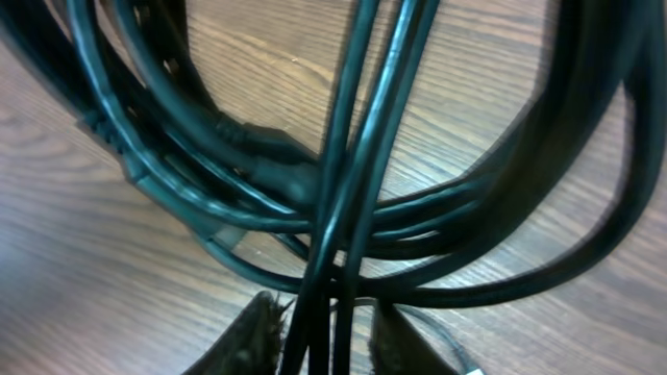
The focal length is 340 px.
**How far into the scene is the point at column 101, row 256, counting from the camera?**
27.2 cm from the camera.

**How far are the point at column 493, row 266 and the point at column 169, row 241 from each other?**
They're about 24.9 cm apart.

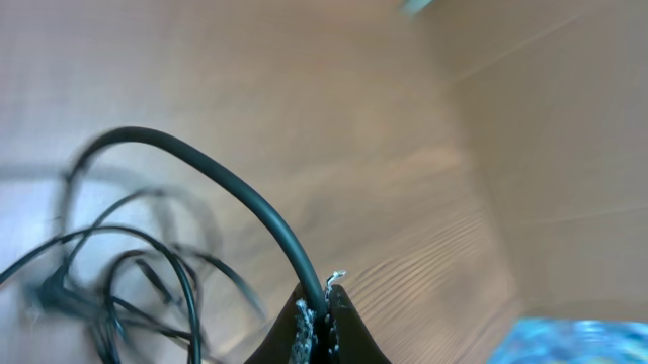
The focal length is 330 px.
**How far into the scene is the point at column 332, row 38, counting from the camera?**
61.5 cm from the camera.

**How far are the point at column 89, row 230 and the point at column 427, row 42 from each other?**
They're about 84.1 cm apart.

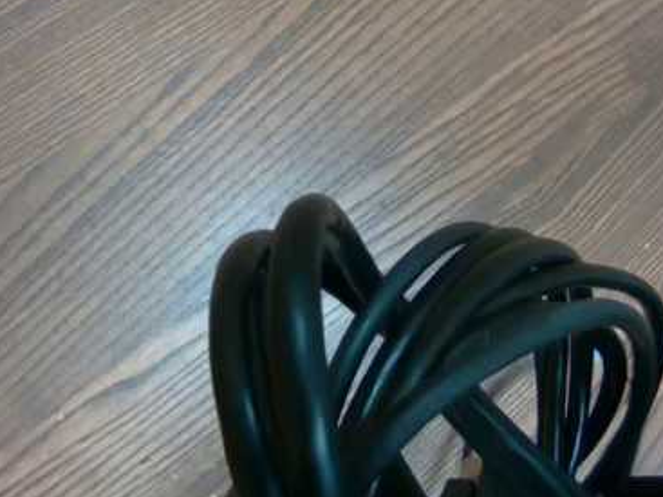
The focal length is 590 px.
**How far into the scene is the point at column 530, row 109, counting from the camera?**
36.9 cm from the camera.

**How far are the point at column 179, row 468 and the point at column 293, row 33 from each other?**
They're about 26.2 cm apart.

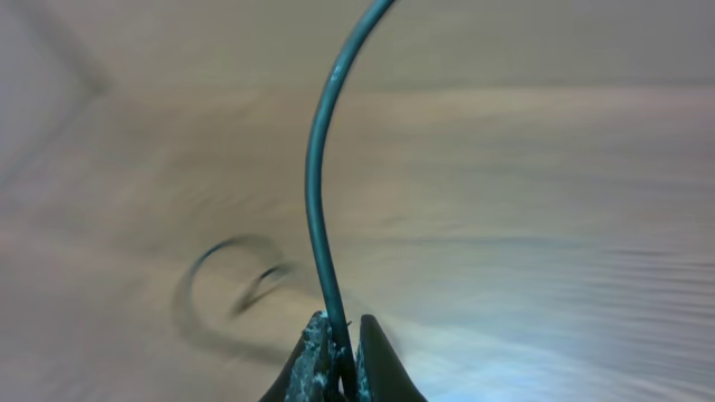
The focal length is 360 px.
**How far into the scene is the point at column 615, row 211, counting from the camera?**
38.5 cm from the camera.

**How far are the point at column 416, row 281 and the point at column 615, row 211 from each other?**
They're about 22.5 cm apart.

